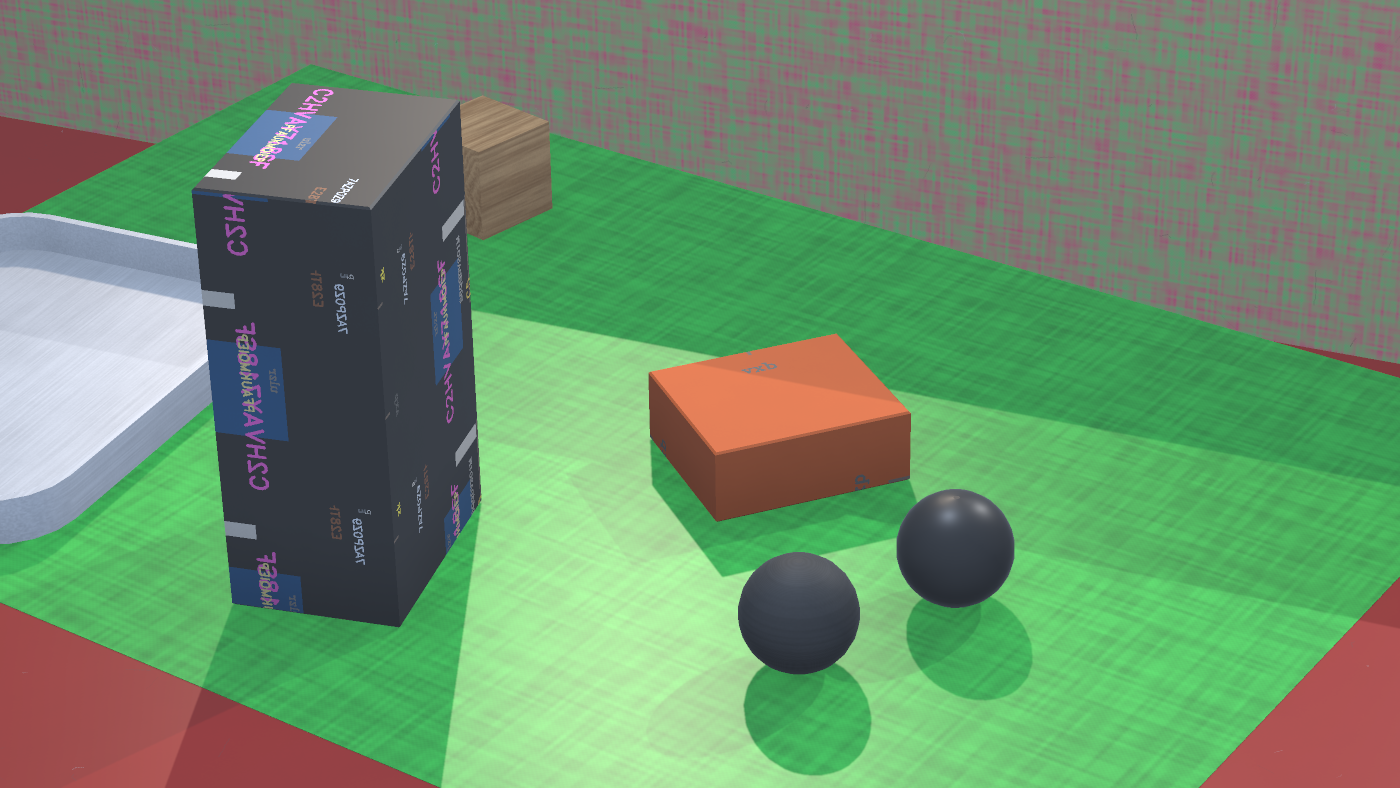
the spot at (410, 557) z-depth (inches):
47.6
the ball at (955, 548) z-depth (inches):
46.8
the box at (340, 350) z-depth (inches):
45.5
the block at (503, 166) z-depth (inches):
58.0
the spot at (393, 256) z-depth (inches):
45.4
the spot at (131, 392) z-depth (inches):
53.5
far object the spot at (551, 341) vs the spot at (245, 658):
spot at (551, 341)
